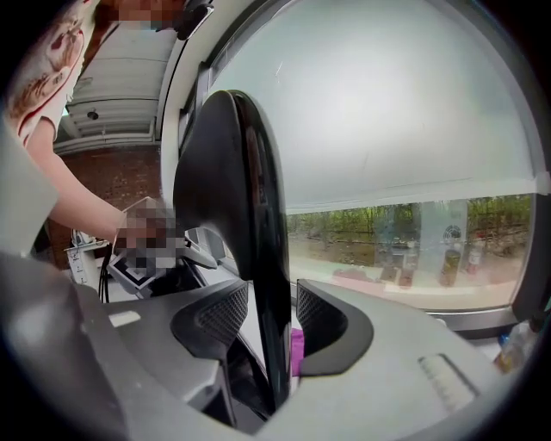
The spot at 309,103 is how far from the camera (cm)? 36.2 cm.
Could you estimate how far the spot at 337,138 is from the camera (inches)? 13.4 in.
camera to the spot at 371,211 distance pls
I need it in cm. 34.4 cm.
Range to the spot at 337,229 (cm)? 43.0 cm.
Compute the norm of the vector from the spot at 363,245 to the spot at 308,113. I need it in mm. 489 mm.
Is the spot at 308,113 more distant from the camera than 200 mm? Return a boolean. True
